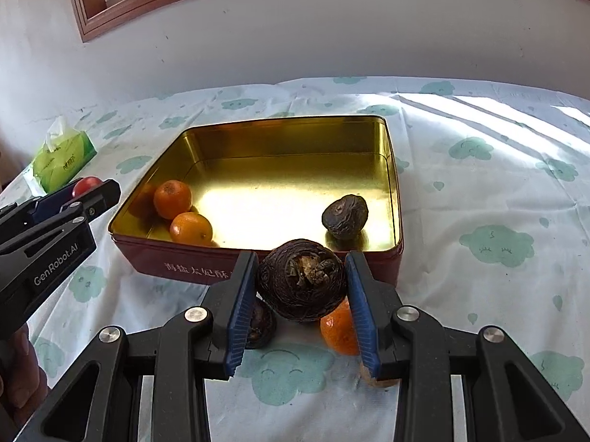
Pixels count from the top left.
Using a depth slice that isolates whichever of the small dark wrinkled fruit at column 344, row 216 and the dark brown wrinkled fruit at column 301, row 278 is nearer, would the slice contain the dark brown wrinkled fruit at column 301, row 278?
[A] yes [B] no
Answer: [A] yes
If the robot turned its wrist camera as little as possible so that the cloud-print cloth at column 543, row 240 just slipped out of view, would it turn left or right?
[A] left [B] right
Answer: [A] left
